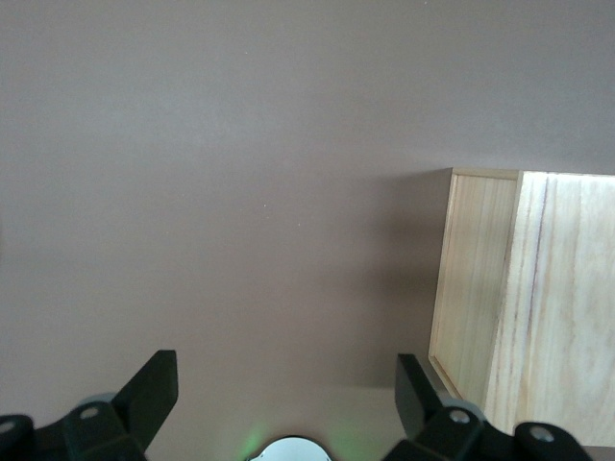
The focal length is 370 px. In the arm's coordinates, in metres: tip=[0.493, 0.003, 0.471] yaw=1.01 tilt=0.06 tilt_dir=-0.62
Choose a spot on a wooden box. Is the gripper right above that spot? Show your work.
Wooden box: at (524, 307)
Spot straight below the gripper: (305, 230)
Offset right in the image: about 0.263 m
Offset up in the image: about -0.071 m
Image right, in the arm's axes = (cos(yaw), sin(yaw)) = (cos(1.01), sin(1.01)) = (0.532, 0.847)
Image up, in the arm's axes = (-sin(yaw), cos(yaw)) = (-0.847, 0.532)
Move = offset right * image right + offset up * image up = 0.263 * (0.532, 0.847) + (-0.071) * (-0.847, 0.532) = (0.200, 0.185) m
Target = tip + move = (0.493, 0.003) + (0.200, 0.185) = (0.693, 0.188) m
Distance to move = sqrt(0.200^2 + 0.185^2) = 0.272 m
Lined up (within 0.02 m)? 0.272 >= 0.02, so no
